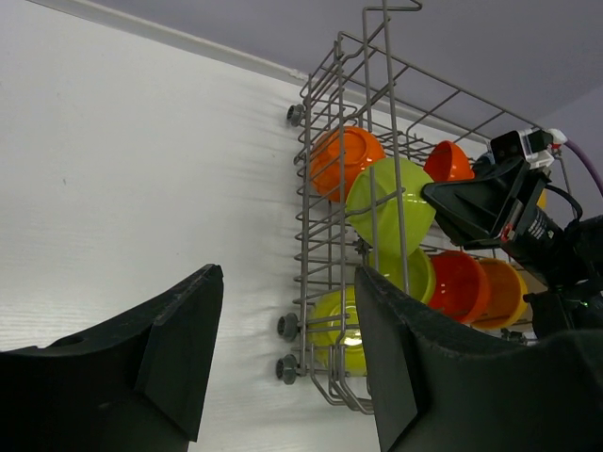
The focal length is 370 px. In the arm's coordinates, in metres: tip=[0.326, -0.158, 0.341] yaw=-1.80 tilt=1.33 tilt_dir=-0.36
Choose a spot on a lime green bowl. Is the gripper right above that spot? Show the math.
Lime green bowl: at (421, 273)
Spot straight below the gripper: (165, 347)
Gap right in the picture ≈ 0.286 m
Gap up in the picture ≈ 0.093 m
Picture right, in the arm's axes = (cos(yaw), sin(yaw)) = (cos(-1.80), sin(-1.80)) = (-0.227, -0.974)
Picture up, in the arm's axes = (-sin(yaw), cos(yaw)) = (0.974, -0.227)
Move = gap right × picture right + gap up × picture up = 0.286 × (-0.227, -0.974) + 0.093 × (0.974, -0.227) = (0.026, -0.300) m
Target = tip + move = (0.326, -0.158) + (0.026, -0.300) = (0.352, -0.458) m
Length of the move = √(0.026² + (-0.300)²) = 0.301 m
Lined up (within 0.02 m)? 0.301 ≥ 0.02, so no
